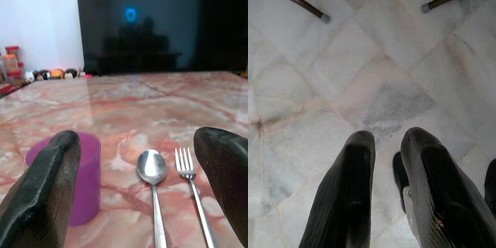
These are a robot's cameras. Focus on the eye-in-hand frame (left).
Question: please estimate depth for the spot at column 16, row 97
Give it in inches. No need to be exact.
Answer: Around 27 inches.

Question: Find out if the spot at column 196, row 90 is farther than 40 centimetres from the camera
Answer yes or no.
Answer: Yes

